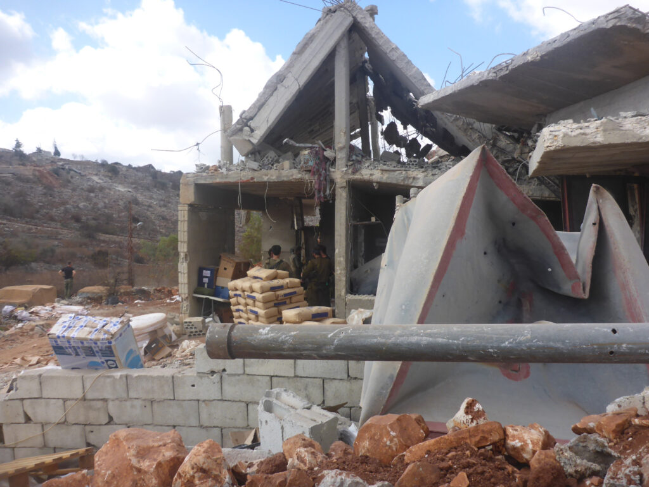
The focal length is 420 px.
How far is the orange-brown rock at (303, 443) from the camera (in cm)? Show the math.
Opposite edges: (282, 451), (320, 445)
Real size ≈ 17.2 cm
Size in the image = sqrt((320 - 282)^2 + (451 - 445)^2) = 38 px
Distance from the camera = focal length * real size / size in the image = 420 * 17.2 / 38 = 190.1 cm
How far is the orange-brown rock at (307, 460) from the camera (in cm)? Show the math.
Opposite edges: (289, 459), (325, 462)
Real size ≈ 15.0 cm
Size in the image = sqrt((325 - 289)^2 + (462 - 459)^2) = 36 px
Distance from the camera = focal length * real size / size in the image = 420 * 15.0 / 36 = 175.0 cm
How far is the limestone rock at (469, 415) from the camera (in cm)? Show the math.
Opposite edges: (446, 424), (485, 412)
Real size ≈ 17.4 cm
Size in the image = sqrt((485 - 446)^2 + (424 - 412)^2) = 41 px
Distance from the camera = focal length * real size / size in the image = 420 * 17.4 / 41 = 178.2 cm
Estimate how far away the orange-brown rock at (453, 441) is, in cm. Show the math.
Opposite edges: (403, 453), (504, 431)
Real size ≈ 38.3 cm
Size in the image = sqrt((504 - 403)^2 + (453 - 431)^2) = 103 px
Distance from the camera = focal length * real size / size in the image = 420 * 38.3 / 103 = 156.2 cm
